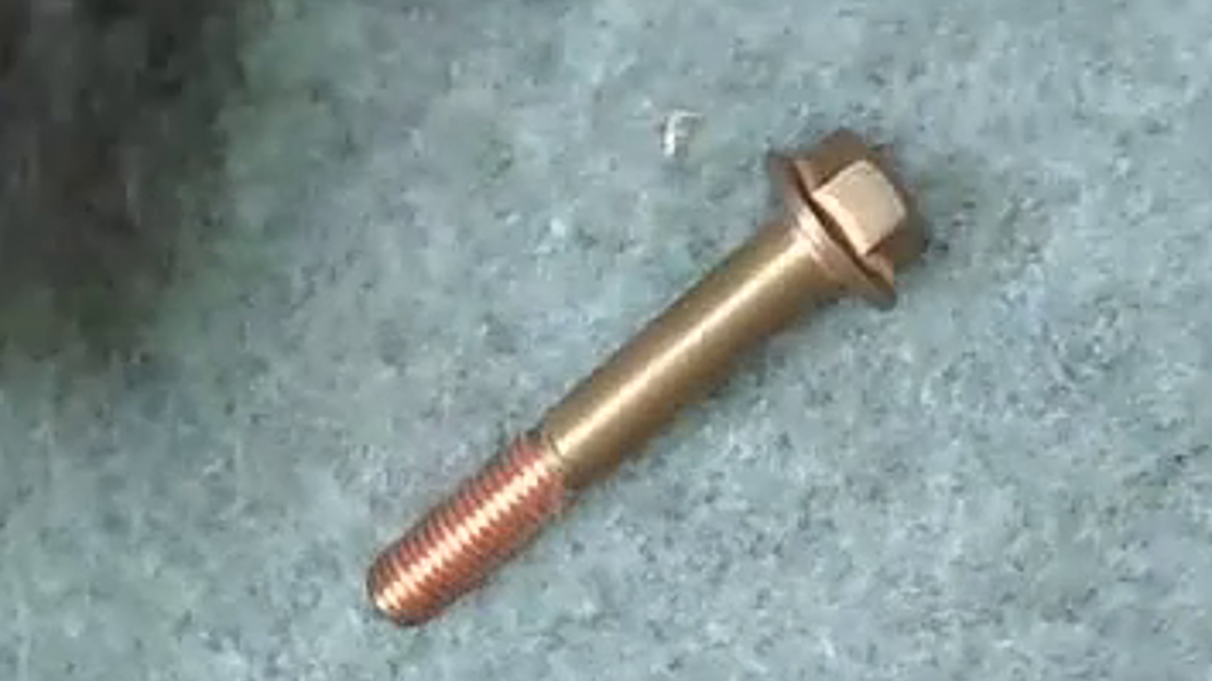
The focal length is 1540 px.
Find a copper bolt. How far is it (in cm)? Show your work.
Position in the image: (645, 378)
Edge pixels: (421, 514), (898, 181)
Span in the image = √((898 − 421)² + (514 − 181)²) = 582 px
True span ≈ 6.6 cm
Distance = focal length × true span ÷ span in the image = 1540 × 6.6 ÷ 582 = 17.5 cm
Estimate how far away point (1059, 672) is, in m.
0.201
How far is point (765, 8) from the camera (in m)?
0.157
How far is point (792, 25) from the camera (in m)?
0.158
